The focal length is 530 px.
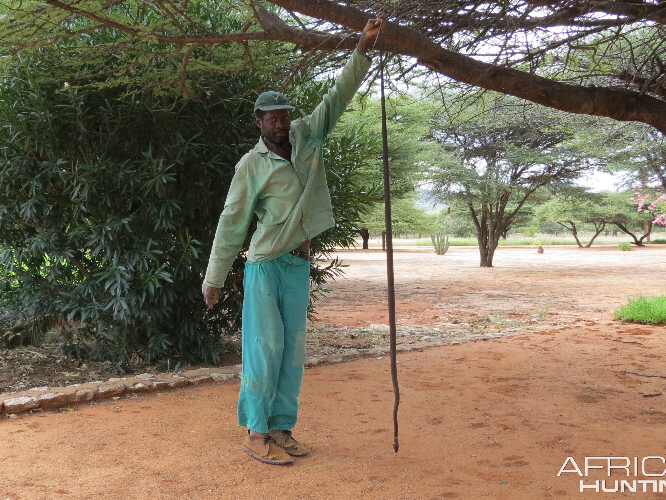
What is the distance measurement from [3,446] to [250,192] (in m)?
2.06

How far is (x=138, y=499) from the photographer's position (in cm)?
232

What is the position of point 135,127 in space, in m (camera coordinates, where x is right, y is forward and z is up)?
(-1.73, 4.51, 1.07)

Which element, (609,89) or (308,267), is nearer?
(308,267)

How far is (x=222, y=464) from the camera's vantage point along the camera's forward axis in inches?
109

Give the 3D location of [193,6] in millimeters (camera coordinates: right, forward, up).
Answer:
(-1142, 4259, 1988)

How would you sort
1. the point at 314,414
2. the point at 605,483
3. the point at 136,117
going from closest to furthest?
the point at 605,483 → the point at 314,414 → the point at 136,117

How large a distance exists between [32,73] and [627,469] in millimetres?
4763

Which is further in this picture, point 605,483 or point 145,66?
point 145,66

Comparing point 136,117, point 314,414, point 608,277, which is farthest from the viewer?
point 608,277

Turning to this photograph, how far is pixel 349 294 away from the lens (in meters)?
11.9

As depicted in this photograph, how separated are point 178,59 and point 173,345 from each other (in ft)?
8.32

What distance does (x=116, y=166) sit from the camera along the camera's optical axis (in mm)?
4380

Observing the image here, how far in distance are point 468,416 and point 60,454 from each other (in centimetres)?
254

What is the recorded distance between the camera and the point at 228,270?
2.92 m

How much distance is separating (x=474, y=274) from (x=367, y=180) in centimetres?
735

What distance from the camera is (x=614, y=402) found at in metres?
4.02

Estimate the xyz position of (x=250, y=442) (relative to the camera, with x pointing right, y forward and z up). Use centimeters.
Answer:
(-45, 289, -105)

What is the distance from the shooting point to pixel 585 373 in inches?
195

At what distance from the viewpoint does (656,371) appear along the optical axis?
503 centimetres

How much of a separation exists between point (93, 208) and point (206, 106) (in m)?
1.34

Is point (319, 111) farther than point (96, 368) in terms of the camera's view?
No

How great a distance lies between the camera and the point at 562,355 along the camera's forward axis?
5703 millimetres
